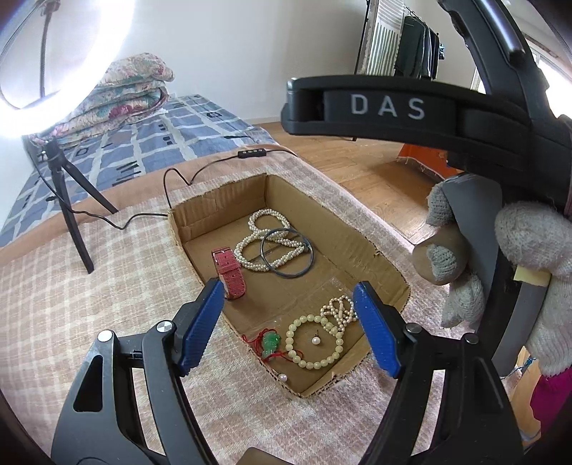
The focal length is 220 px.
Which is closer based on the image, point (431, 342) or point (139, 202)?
point (431, 342)

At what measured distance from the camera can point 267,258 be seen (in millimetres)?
287

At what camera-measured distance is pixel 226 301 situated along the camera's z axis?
0.234 meters

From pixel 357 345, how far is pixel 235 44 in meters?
1.714

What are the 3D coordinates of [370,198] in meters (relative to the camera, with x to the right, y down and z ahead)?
(0.421, -0.136, 1.054)

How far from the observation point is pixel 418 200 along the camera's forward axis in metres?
1.122

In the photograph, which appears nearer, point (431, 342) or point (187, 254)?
point (431, 342)

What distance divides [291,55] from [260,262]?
1786 mm

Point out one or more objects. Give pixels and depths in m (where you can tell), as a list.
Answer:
- pearl necklace [266, 239]
- cardboard box [339, 239]: 0.278 m

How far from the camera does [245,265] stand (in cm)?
26.9

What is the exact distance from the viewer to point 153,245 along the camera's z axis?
0.280 meters

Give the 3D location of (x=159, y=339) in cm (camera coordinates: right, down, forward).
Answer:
(-4.8, 4.3, 6.5)

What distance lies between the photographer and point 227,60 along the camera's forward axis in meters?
1.182

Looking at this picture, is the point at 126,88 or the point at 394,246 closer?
the point at 394,246

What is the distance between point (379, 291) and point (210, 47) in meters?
1.619

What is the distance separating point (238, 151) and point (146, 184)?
24.0 cm

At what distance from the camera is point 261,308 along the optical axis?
234 mm

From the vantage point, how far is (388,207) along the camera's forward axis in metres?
1.017
